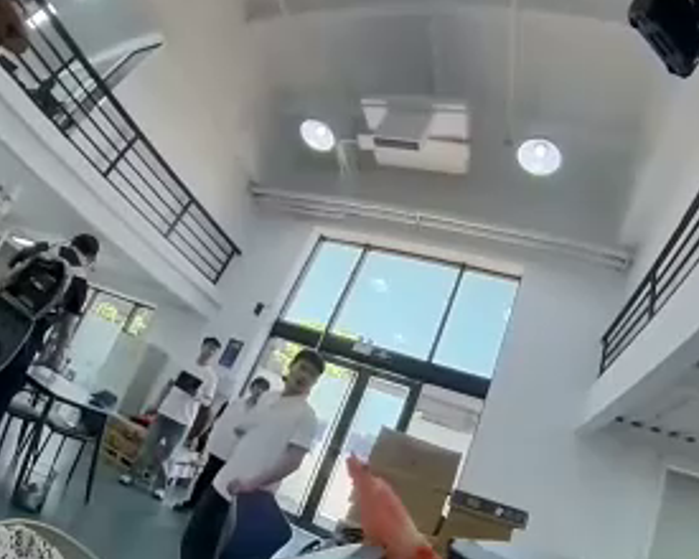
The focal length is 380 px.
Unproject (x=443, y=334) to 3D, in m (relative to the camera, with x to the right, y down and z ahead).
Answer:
(1.302, 0.748, 5.185)

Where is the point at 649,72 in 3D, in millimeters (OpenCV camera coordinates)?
(3136, -2442, 3321)

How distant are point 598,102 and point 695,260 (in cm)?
266.1

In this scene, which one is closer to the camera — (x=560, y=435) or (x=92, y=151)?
(x=560, y=435)

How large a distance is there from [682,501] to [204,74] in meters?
8.457

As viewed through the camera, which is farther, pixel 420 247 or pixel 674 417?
pixel 420 247

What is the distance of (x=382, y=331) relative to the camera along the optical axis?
5.505 m

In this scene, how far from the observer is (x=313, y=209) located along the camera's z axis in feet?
21.557

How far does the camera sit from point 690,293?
5.786 feet

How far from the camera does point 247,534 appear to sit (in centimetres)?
146.4

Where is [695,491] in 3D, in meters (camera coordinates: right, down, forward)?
(3.899, 2.286, 2.859)

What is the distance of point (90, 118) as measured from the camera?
4.348 meters

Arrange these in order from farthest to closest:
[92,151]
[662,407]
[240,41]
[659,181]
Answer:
[240,41], [92,151], [659,181], [662,407]

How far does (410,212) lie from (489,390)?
2959 mm

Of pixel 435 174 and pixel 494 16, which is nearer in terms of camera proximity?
pixel 494 16

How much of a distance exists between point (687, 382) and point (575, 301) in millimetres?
2602

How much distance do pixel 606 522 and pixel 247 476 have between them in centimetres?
390.4

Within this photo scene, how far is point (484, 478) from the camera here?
3.751m

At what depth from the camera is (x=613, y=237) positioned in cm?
458.7

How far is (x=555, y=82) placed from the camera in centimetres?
410.0

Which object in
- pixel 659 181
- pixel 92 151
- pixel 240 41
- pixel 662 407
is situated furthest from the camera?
pixel 240 41

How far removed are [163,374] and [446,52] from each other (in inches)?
240.56

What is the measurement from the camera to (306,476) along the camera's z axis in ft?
15.142
